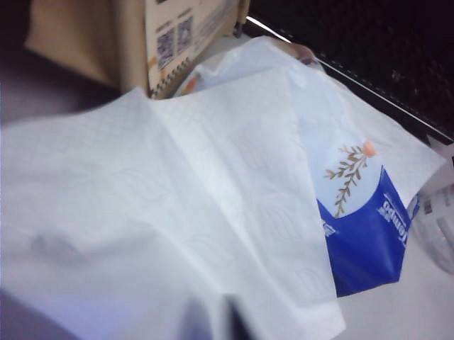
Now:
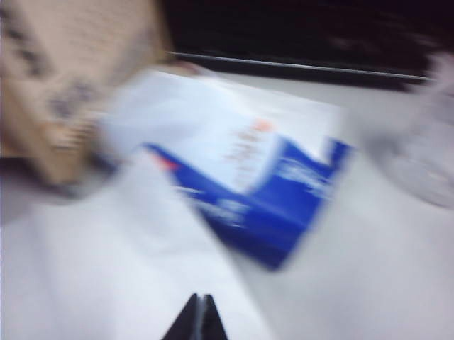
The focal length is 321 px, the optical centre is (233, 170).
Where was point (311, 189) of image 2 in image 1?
[402, 238]
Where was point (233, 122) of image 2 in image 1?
[345, 138]
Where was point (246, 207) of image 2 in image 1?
[339, 234]
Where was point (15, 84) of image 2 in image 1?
[151, 3]
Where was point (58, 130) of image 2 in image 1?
[158, 72]
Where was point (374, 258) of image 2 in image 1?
[396, 306]
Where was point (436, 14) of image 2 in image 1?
out of view
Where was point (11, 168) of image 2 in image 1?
[70, 89]
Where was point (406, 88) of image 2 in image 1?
[428, 142]
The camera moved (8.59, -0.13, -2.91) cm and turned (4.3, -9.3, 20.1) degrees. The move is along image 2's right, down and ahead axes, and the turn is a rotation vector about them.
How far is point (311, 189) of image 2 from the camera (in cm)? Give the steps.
In image 1: (402, 238)
Lens distortion: small
Corrected for the turn = (402, 238) rotated by (-4.3, 9.3, -20.1) degrees = (497, 192)
Shift in x = 497 - 311 = 186 px
Pixels from centre = 497 - 233 = 264 px
Depth = (focal length · move right - pixels from centre · move ahead) / shift = (321 · 8.59 - 264 · (-2.91)) / 186 = (2757.39 - (-768.24)) / 186 = 3525.63 / 186 = 19.0 cm
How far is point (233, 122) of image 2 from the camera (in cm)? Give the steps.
In image 1: (345, 138)
Lens distortion: small
Corrected for the turn = (345, 138) rotated by (-4.3, 9.3, -20.1) degrees = (390, 112)
Shift in x = 390 - 233 = 157 px
Pixels from centre = 390 - 233 = 157 px
Depth = (focal length · move right - pixels from centre · move ahead) / shift = (321 · 8.59 - 157 · (-2.91)) / 157 = (2757.39 - (-456.87)) / 157 = 3214.26 / 157 = 20.5 cm
